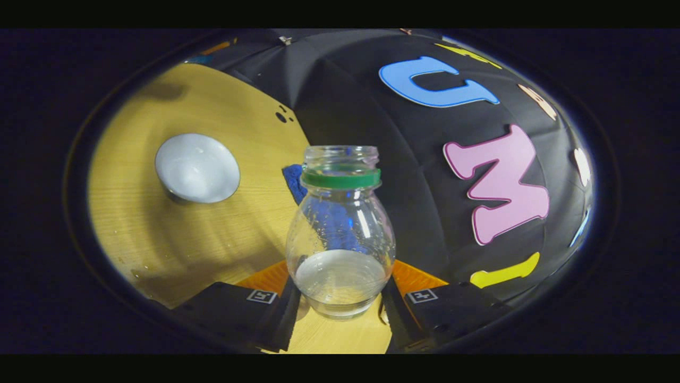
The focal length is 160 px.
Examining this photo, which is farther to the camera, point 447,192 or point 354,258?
point 447,192

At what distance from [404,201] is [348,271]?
424mm

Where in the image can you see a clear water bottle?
(340, 223)

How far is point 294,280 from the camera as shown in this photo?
9.1 centimetres

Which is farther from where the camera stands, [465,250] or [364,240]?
[465,250]

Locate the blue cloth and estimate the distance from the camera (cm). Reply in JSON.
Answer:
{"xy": [292, 178], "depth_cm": 32.2}

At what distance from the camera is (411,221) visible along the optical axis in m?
0.459

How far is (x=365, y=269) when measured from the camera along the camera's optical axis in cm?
8.2

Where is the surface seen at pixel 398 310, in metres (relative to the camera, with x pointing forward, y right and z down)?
(0.066, 0.033, 0.069)

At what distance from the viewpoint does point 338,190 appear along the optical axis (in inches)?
2.94

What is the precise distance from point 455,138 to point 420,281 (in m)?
0.471

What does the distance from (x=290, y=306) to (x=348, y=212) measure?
75mm

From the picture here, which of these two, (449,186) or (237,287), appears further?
(449,186)

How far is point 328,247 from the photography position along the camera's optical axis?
0.261 feet

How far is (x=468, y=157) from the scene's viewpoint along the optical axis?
1.080 ft

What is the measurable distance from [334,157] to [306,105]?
0.594 meters

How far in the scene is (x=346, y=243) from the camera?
79 millimetres

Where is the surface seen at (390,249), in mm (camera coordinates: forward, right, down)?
(90, 30, 30)

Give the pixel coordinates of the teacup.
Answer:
[196, 167]

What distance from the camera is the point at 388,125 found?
42.1cm
